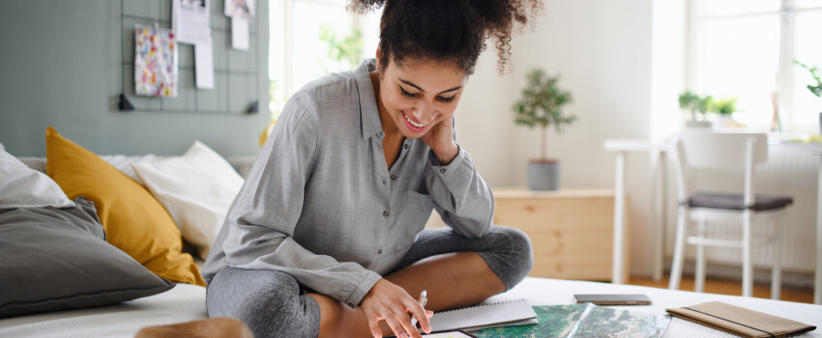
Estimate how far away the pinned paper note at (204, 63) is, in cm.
212.7
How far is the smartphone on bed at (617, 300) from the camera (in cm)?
132.4
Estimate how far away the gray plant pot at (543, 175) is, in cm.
319.7
